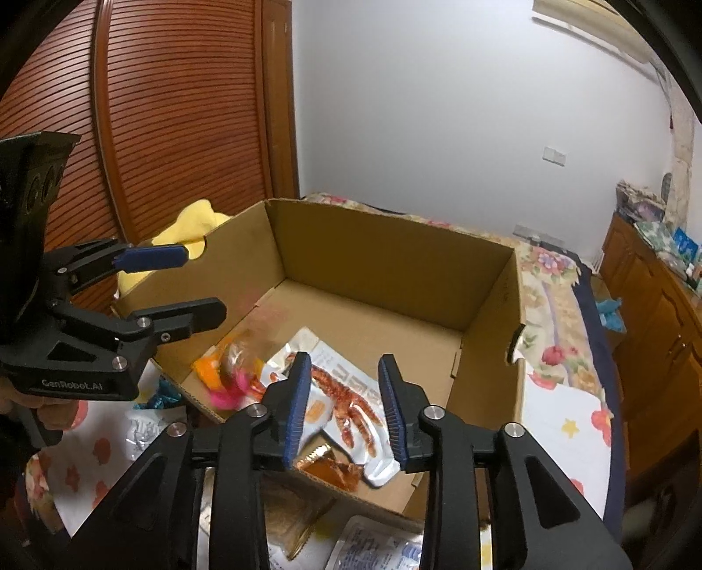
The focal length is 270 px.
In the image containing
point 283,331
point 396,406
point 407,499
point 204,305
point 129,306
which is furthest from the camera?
point 283,331

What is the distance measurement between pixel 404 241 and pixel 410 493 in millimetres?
242

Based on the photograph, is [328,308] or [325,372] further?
[328,308]

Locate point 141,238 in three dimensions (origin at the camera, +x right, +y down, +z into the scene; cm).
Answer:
(-65.3, -16.7, 68.0)

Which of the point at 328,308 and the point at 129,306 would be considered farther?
the point at 328,308

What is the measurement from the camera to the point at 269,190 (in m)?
1.177

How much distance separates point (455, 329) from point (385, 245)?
0.434 ft

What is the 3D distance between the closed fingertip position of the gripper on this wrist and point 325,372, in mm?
122

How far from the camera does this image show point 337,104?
1.659 m

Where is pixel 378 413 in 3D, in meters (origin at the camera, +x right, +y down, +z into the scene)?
(0.029, 0.105, 0.213)

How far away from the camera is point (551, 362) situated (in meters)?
0.547

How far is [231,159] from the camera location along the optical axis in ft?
3.032

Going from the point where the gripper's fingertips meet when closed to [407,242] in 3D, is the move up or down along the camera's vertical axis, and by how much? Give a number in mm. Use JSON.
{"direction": "up", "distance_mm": 86}

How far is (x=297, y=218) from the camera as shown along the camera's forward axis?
32.5 centimetres

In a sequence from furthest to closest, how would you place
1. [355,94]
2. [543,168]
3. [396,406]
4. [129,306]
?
1. [355,94]
2. [543,168]
3. [129,306]
4. [396,406]

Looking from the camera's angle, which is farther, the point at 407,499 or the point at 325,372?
the point at 325,372

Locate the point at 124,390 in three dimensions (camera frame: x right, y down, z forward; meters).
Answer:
(-0.089, 0.040, 0.076)

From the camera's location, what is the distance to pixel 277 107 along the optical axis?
1.606m

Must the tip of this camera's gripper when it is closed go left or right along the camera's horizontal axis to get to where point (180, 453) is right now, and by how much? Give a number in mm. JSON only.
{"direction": "left", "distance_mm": 46}

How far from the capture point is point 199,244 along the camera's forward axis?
0.628 metres

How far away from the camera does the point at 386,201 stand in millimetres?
2004

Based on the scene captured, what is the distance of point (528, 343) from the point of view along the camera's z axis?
61.5cm

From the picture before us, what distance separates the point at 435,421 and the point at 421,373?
0.203 meters

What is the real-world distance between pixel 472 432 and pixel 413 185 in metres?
1.991

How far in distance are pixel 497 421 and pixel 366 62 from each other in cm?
207.2

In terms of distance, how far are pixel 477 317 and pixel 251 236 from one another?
0.286 metres

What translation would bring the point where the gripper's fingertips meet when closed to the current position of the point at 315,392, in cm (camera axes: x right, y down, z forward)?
(-2.6, 5.4, 9.8)
